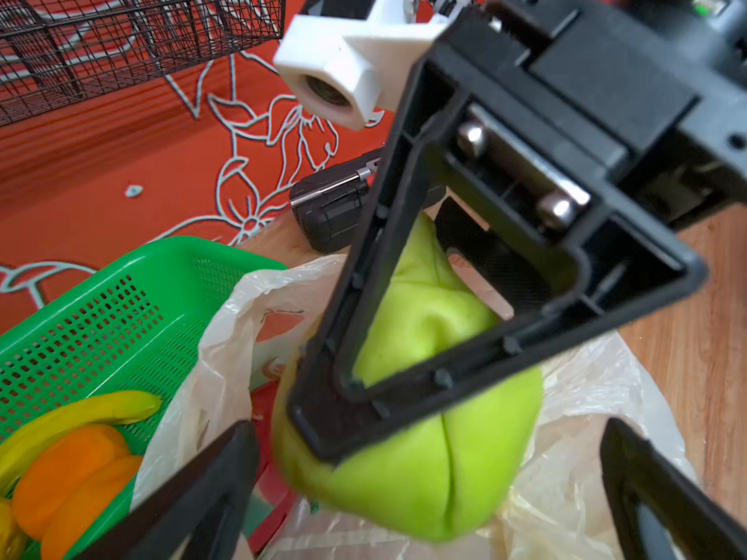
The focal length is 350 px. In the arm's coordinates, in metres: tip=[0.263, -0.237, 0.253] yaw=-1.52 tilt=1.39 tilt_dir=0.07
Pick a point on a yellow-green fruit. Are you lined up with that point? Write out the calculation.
Yellow-green fruit: pixel (426, 484)
Going straight down, the gripper lands at: (423, 439)
Error right in the image ≈ 0.001 m
Error up in the image ≈ -0.013 m
Image right, in the arm's axes = (cos(yaw), sin(yaw)) = (cos(-1.52), sin(-1.52)) = (0.051, -0.999)
Image up, in the arm's axes = (-sin(yaw), cos(yaw)) = (0.999, 0.051)
Move = error right * image right + error up * image up = 0.001 * (0.051, -0.999) + (-0.013) * (0.999, 0.051) = (-0.013, -0.002) m
Goal = tip + move = (0.263, -0.237) + (-0.013, -0.002) = (0.250, -0.239) m
Distance to move = sqrt((-0.013)^2 + (-0.002)^2) = 0.013 m
Lined up (within 0.02 m)? 0.013 < 0.02, so yes
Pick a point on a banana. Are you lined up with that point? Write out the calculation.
Banana: pixel (117, 408)
Going straight down, the gripper lands at: (423, 439)
Error right in the image ≈ -0.330 m
Error up in the image ≈ 0.140 m
Image right, in the arm's axes = (cos(yaw), sin(yaw)) = (cos(-1.52), sin(-1.52)) = (0.051, -0.999)
Image up, in the arm's axes = (-sin(yaw), cos(yaw)) = (0.999, 0.051)
Move = error right * image right + error up * image up = -0.330 * (0.051, -0.999) + 0.140 * (0.999, 0.051) = (0.123, 0.337) m
Goal = tip + move = (0.263, -0.237) + (0.123, 0.337) = (0.386, 0.100) m
Distance to move = sqrt(0.123^2 + 0.337^2) = 0.359 m
Lined up (within 0.02 m)? 0.359 >= 0.02, so no
